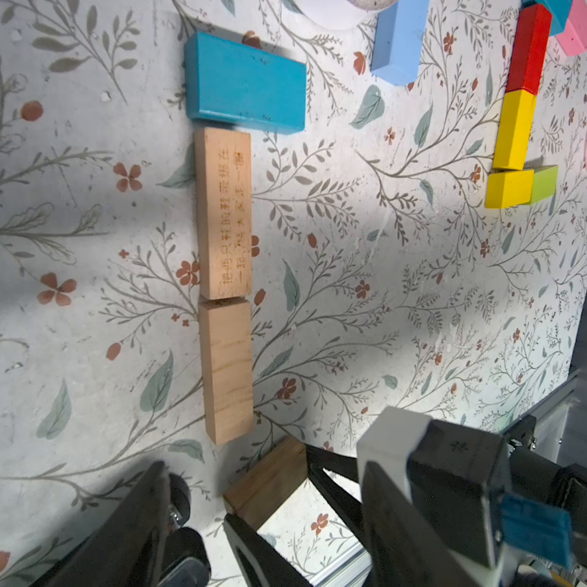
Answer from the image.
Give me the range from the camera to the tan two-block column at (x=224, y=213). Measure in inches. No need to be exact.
Approximately 6 in
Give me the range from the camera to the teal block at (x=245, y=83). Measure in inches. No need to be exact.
Approximately 6 in
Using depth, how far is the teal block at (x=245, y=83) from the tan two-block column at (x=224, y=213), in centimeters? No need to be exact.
Approximately 5 cm
